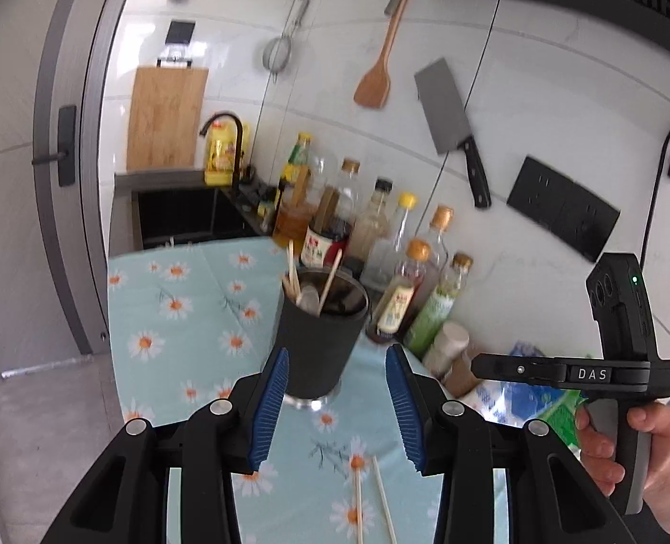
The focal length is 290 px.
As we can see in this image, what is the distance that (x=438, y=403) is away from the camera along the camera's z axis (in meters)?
0.08

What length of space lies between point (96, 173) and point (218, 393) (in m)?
0.92

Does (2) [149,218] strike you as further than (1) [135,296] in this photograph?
Yes

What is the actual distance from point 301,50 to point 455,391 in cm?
101.0

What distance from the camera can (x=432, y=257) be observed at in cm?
47.2

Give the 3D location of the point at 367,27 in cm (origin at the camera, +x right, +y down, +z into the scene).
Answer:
(7.7, -60.4, 53.4)

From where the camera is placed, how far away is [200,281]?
53.2 centimetres

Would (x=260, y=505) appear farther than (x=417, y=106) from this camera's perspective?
No

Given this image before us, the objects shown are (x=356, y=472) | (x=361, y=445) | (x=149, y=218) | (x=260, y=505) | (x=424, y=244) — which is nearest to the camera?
(x=260, y=505)

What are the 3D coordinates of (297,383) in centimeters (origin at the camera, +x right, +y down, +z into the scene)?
(-4.8, 14.3, 35.7)

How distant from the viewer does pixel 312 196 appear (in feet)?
2.20

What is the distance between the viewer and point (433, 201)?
1.680ft

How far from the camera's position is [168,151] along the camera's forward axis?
840 mm

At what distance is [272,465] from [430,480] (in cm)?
21.2

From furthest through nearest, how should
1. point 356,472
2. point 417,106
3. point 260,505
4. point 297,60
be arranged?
point 297,60
point 417,106
point 356,472
point 260,505

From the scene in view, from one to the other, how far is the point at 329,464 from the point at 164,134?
1.03 meters

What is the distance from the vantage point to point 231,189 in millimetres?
975

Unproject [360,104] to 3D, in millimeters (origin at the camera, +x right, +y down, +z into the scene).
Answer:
(57, -383, 594)

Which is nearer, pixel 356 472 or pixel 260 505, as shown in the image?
pixel 260 505

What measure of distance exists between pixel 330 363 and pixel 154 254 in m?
0.47

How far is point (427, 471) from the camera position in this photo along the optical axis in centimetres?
6.3

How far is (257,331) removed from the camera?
1.548 feet

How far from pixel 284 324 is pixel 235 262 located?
13.65 inches
